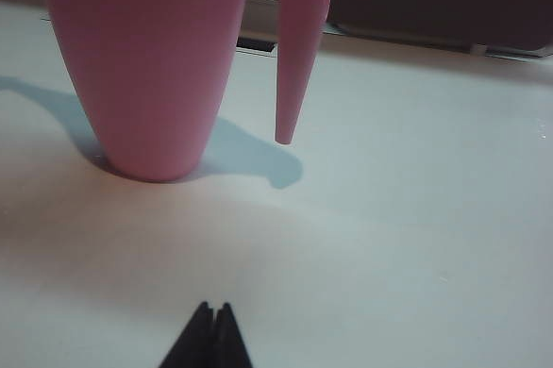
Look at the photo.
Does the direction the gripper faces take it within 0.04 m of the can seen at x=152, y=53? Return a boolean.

false

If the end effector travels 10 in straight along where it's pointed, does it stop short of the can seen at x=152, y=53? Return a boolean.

false

